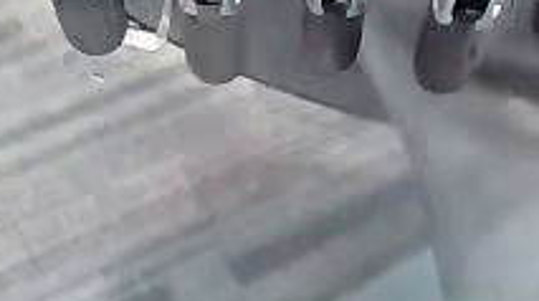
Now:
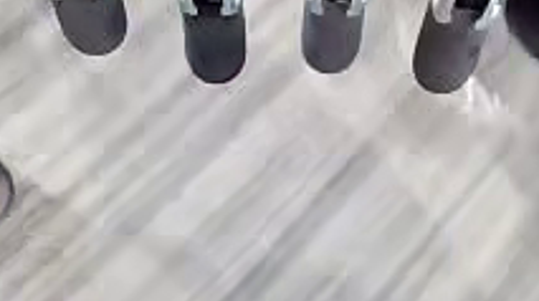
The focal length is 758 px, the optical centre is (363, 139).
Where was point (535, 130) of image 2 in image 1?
out of view
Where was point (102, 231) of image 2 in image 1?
out of view
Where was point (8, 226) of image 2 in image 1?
out of view
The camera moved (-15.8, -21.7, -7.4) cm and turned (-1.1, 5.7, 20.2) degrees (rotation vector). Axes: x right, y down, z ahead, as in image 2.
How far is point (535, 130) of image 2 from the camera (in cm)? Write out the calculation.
In image 1: out of view, so can't triangulate
Depth: about 78.4 cm
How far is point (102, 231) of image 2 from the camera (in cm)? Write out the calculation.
In image 1: out of view, so can't triangulate
Depth: about 58.6 cm
